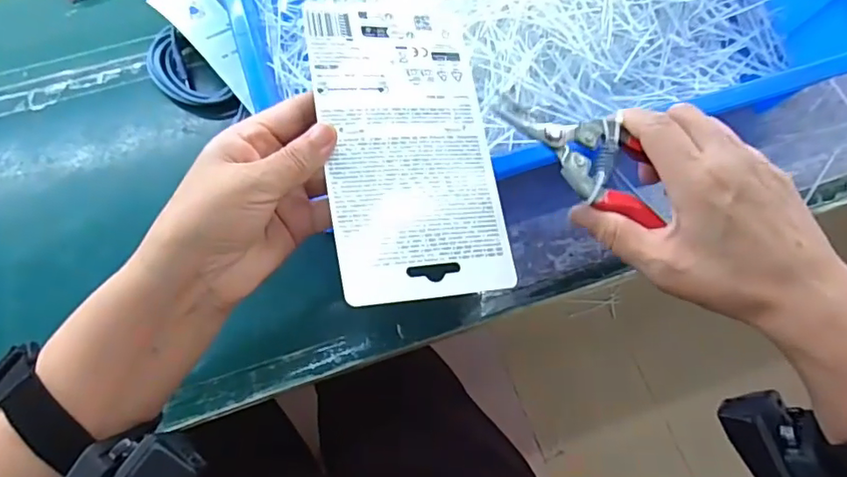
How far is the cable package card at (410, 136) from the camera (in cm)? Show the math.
Edge pixels: (377, 4), (425, 300)
Physical size ≈ 16.9 cm
Size in pixels = √((425 - 377)² + (300 - 4)²) = 300 px
Focal length ≈ 560 px
Depth = focal length × physical size / size in pixels = 560 × 16.9 / 300 = 31.5 cm
